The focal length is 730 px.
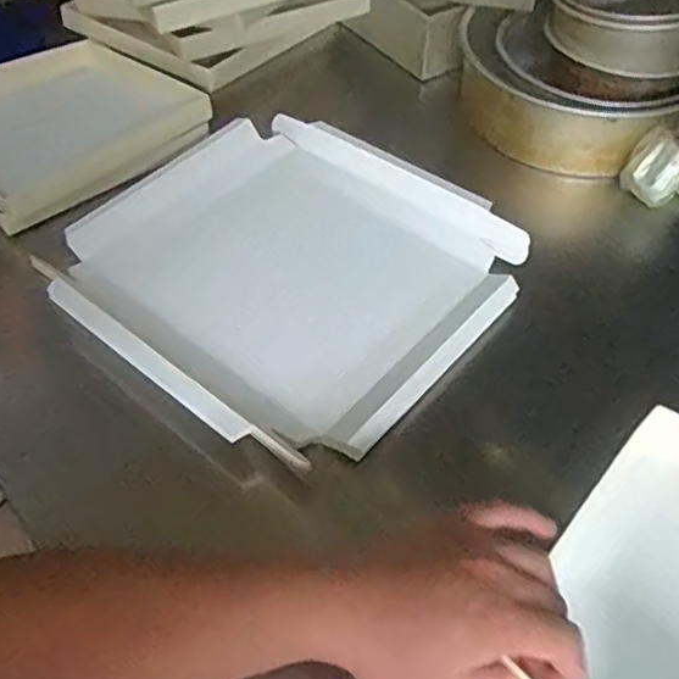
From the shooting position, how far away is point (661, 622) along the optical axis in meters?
0.457

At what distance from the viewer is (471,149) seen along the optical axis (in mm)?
815

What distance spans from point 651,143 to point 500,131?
0.148 metres

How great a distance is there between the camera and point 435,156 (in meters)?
0.857

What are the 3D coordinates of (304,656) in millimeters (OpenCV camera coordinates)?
(-18, 165, 384)

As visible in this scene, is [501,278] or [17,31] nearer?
[501,278]

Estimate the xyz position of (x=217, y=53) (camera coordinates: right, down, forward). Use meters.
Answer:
(-0.127, -0.301, 0.764)

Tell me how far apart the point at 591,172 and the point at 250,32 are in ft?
1.217

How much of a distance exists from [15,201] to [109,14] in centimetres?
32.1

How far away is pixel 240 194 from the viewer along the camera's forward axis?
0.671 meters

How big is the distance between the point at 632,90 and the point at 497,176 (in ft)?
0.505

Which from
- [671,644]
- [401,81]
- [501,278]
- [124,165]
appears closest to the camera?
[671,644]

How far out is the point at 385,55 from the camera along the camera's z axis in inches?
33.43

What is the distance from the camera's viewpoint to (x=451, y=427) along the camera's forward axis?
0.728 meters

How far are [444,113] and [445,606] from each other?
0.611 meters

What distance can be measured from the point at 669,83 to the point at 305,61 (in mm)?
409

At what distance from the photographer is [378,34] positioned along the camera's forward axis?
2.729ft

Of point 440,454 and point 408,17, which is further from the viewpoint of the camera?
point 408,17

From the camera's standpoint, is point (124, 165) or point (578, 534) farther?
point (124, 165)

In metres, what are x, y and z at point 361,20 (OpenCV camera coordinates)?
(0.025, -0.366, 0.834)

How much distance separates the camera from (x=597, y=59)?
2.377 feet

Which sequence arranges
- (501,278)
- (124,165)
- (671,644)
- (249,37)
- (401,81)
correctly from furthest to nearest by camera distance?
(401,81) > (249,37) > (124,165) > (501,278) > (671,644)

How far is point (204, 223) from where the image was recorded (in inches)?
26.06
